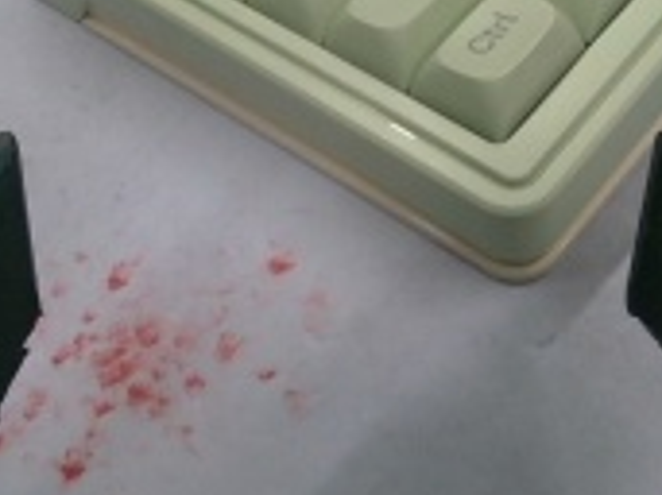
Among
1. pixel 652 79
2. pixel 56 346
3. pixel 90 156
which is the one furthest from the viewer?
pixel 90 156

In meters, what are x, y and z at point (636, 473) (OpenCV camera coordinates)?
(0.043, 0.032, 0.122)

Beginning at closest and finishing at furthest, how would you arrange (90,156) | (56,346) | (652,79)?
1. (652,79)
2. (56,346)
3. (90,156)

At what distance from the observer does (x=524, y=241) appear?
0.130 m

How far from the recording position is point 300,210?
0.519 feet

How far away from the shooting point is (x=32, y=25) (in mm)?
204

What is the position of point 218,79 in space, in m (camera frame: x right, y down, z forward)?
(-0.022, -0.033, 0.165)

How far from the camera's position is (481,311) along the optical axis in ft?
0.458

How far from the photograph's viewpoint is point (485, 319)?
0.456 feet

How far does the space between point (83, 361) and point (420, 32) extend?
3.28 inches

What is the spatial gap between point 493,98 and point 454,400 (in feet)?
0.154

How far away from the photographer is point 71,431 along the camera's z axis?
0.479ft

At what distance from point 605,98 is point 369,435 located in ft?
0.209

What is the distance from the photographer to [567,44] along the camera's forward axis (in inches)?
5.17

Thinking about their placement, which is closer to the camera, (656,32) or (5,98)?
(656,32)

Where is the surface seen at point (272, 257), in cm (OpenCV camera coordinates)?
(-1.1, 0.2, 15.4)

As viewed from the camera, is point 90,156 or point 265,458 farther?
point 90,156

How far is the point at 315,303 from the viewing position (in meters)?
0.147

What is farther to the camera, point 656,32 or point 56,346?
point 56,346

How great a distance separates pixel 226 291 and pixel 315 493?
1.61 inches

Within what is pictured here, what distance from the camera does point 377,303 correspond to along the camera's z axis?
0.474 feet

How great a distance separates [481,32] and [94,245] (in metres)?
0.085
